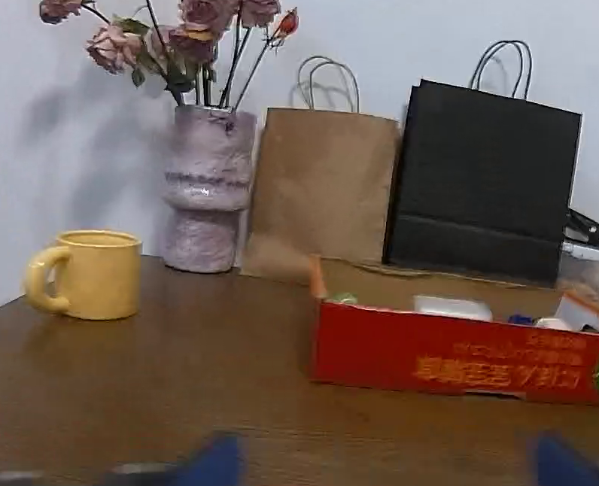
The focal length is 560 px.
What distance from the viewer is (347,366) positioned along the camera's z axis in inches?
17.66

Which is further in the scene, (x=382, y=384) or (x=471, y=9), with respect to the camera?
(x=471, y=9)

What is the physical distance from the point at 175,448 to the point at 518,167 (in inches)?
24.65

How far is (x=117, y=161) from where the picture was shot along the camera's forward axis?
922 millimetres

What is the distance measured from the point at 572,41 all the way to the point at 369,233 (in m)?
0.481

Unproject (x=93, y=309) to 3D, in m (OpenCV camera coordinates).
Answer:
(-0.209, 0.062, 0.538)

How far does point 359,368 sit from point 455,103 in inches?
18.36

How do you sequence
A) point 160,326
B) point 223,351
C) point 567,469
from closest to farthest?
1. point 567,469
2. point 223,351
3. point 160,326

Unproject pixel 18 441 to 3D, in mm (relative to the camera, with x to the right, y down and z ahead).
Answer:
(-178, 115, 300)

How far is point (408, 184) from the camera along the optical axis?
77.7 centimetres

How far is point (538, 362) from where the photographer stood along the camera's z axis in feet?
1.461

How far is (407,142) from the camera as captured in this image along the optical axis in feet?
2.566

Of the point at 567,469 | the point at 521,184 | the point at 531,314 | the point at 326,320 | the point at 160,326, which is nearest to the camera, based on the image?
the point at 567,469

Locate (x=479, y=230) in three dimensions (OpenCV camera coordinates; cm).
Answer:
(25.5, -2.0, 77.1)

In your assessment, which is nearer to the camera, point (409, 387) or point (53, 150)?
point (409, 387)

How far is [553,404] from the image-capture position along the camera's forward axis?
1.481 ft

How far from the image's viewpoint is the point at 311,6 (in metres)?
0.860

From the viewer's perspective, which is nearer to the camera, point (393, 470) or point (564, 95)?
point (393, 470)

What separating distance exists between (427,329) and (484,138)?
0.418 meters

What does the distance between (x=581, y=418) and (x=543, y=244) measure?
1.275 feet

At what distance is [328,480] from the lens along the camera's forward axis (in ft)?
1.006

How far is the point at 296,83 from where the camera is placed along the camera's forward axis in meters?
0.875

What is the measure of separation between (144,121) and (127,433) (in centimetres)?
67.5
